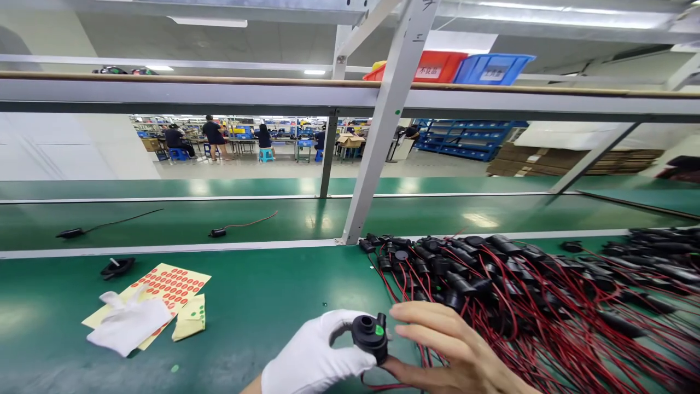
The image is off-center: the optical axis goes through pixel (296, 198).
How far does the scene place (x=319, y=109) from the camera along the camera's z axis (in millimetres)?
682

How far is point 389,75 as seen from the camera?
0.313 m

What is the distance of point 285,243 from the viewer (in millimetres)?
588

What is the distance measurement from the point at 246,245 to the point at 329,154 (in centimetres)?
62.5

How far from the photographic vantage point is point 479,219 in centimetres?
157.2

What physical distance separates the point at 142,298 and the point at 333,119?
0.953 metres

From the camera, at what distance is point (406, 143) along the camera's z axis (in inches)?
200.37

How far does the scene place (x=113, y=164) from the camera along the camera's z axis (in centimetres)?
200.4

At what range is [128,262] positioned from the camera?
480 millimetres

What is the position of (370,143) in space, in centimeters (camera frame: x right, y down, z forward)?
(16.8, -16.4, 39.2)

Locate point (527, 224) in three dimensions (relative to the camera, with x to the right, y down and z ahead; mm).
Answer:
(1669, 253, 1245)

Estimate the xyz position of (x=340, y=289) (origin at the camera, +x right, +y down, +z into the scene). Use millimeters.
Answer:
(110, 303, 430)

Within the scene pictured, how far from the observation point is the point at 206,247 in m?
0.559

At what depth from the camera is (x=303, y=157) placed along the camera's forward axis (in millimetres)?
5017

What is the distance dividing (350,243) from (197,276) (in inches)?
18.41
